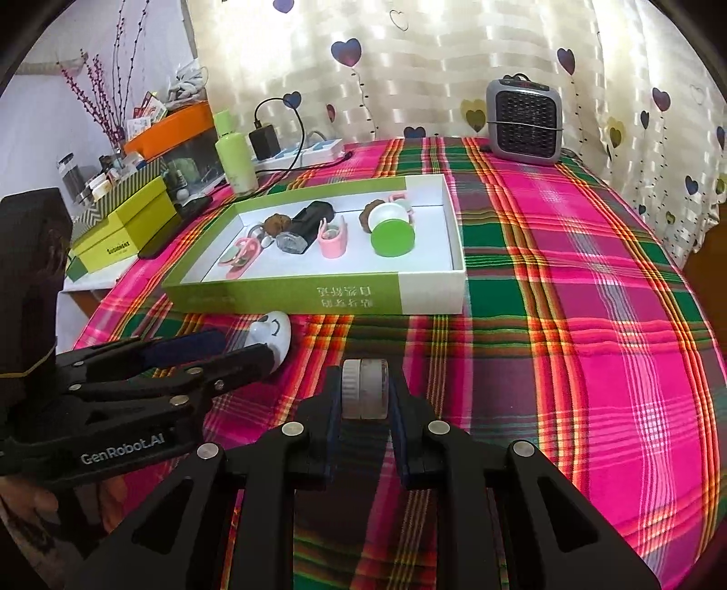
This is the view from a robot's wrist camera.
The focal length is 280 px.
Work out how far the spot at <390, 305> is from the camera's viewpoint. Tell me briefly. Roughly 17.0 centimetres.
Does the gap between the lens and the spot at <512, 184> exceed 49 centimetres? nope
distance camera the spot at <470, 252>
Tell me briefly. About 20.9 centimetres from the camera.
